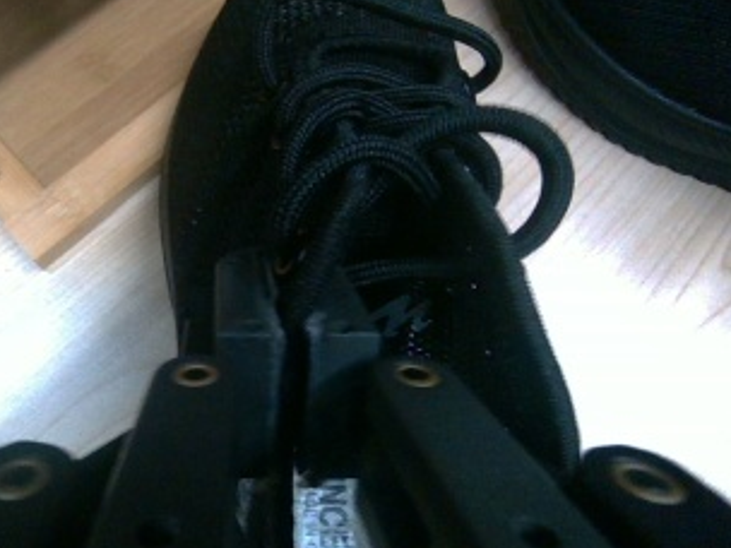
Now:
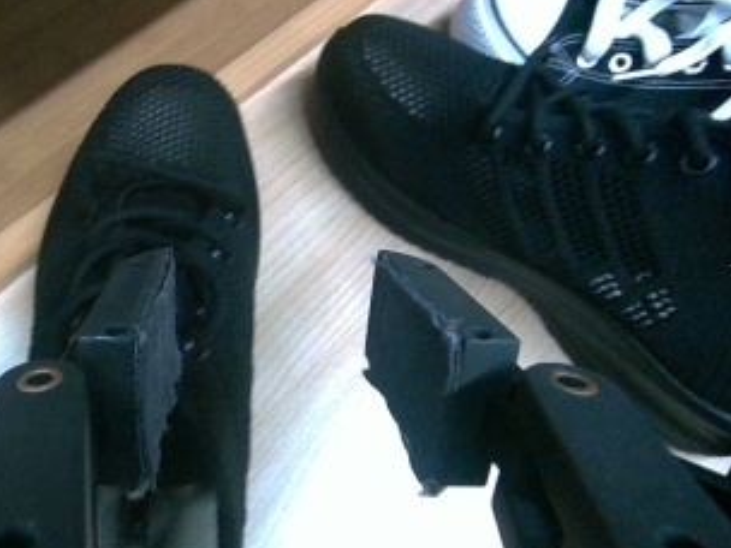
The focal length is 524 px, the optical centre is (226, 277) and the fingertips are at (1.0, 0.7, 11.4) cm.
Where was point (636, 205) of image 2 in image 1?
out of view
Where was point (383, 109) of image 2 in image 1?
out of view
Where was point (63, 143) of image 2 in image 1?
[178, 29]
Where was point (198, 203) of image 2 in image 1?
[422, 68]
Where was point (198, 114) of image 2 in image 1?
out of view
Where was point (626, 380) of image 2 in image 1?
out of view
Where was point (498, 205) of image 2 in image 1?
out of view
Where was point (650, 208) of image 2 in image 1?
out of view
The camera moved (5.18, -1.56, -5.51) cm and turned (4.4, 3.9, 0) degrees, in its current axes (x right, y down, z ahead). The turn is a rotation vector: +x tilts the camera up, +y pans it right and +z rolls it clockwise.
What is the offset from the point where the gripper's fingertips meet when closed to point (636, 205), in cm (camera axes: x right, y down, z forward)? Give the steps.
In image 1: out of view, so can't triangulate
Depth by eye ~ 19.1 cm
Right of the camera ~ 15.1 cm
Down from the camera ~ -2.6 cm
From the fingertips = (right, down, depth) - fingertips = (15.1, -2.6, 19.1) - (1.0, 0.7, 11.4) = (14.1, -3.3, 7.7) cm
Would closing now pinch that exact spot? no
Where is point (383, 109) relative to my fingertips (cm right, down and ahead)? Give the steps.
In image 1: out of view, so can't triangulate
Depth by eye ~ 24.6 cm
Right of the camera = (x - centre x) * depth / focal length = (383 - 226) * 24.6 / 524 = 7.4 cm
Down from the camera = (y - centre y) * depth / focal length = (109 - 277) * 24.6 / 524 = -7.9 cm
From the fingertips = (right, down, depth) - fingertips = (7.4, -7.9, 24.6) - (1.0, 0.7, 11.4) = (6.4, -8.6, 13.2) cm
Would closing now pinch that exact spot? no
